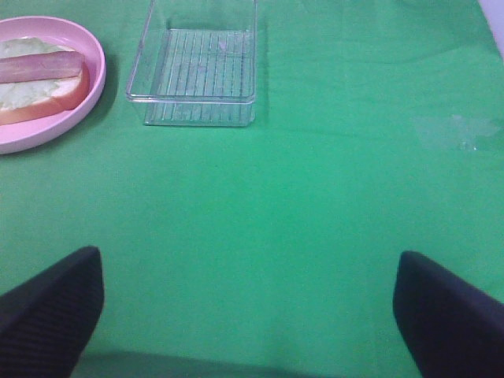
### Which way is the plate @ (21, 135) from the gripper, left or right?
Left

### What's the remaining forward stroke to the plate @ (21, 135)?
0.306 m

